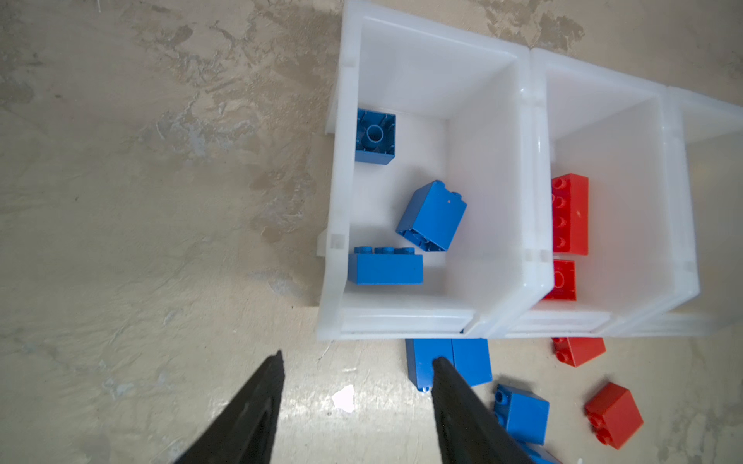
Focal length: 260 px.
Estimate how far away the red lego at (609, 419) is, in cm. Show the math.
Actual size: about 4.5 cm
Endpoints: (595, 434), (632, 397)
Apparent size = sqrt((632 - 595)^2 + (434 - 397)^2) = 52 px
Depth = focal length * actual size / apparent size = 260 * 4.5 / 52 = 22.5 cm
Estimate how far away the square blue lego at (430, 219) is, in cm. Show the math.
Actual size: about 4.6 cm
Endpoints: (418, 246), (446, 189)
Apparent size = sqrt((446 - 418)^2 + (246 - 189)^2) = 64 px
Depth = focal length * actual size / apparent size = 260 * 4.6 / 64 = 18.7 cm
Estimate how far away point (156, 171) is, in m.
0.18
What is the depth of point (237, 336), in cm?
18.2
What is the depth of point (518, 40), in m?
0.27
